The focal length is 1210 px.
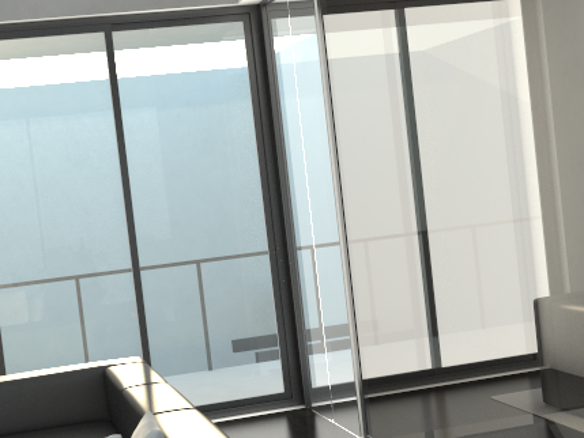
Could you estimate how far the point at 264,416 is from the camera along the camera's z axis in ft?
25.8

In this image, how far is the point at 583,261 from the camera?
4.15 m

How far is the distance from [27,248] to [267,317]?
1648mm

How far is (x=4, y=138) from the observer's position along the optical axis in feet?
25.0

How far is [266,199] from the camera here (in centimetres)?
808

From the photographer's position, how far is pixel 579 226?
4143 mm

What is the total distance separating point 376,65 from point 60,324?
2.97 metres

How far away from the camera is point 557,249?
4318mm

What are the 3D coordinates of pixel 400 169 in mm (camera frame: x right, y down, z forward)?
(518, -236, 5761)

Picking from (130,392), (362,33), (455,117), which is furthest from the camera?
(362,33)

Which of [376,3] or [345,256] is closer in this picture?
[376,3]

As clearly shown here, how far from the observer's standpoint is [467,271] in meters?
5.13

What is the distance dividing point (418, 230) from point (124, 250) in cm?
276

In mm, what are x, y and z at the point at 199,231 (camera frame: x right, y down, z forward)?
(-612, 86, 7968)

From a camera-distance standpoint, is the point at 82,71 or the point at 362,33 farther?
the point at 82,71

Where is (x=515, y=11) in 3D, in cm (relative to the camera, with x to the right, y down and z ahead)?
(81, -76, 442)

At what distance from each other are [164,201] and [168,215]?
9 cm

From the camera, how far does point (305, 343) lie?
7.89m

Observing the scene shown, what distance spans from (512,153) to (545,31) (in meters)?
0.54

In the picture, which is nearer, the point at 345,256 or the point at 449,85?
the point at 449,85

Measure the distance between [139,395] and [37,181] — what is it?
270cm

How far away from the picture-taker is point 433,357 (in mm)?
5636

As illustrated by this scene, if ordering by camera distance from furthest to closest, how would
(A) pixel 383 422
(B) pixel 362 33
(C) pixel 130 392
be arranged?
(A) pixel 383 422, (B) pixel 362 33, (C) pixel 130 392
